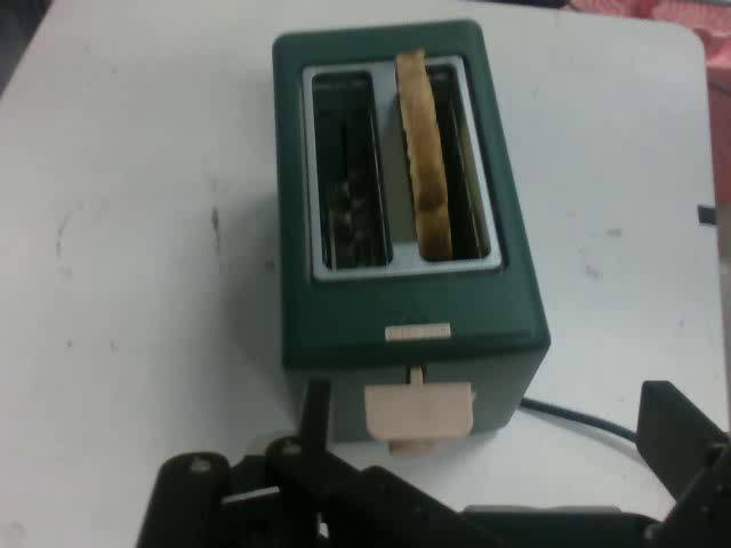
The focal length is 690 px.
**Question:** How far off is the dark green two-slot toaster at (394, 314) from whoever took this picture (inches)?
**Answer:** 12.6 in

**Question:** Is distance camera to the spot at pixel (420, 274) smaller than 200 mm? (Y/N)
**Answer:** N

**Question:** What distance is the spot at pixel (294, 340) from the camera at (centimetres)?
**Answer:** 31.5 cm

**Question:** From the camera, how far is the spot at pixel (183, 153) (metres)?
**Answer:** 0.558 m

